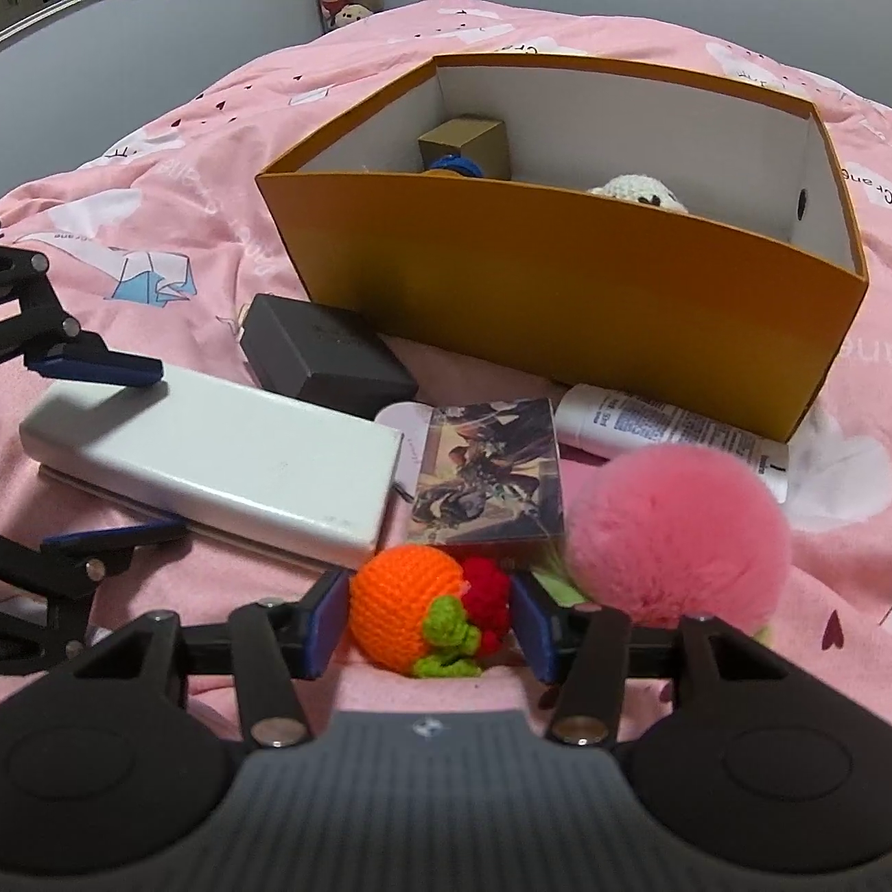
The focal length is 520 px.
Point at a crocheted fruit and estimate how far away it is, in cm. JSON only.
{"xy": [395, 589], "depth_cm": 13.3}
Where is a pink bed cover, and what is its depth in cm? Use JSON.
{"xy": [158, 239], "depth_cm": 31.7}
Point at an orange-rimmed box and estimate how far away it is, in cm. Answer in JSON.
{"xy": [722, 311], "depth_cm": 17.6}
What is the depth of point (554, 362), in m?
0.26
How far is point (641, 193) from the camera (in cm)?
22.8
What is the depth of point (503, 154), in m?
0.37
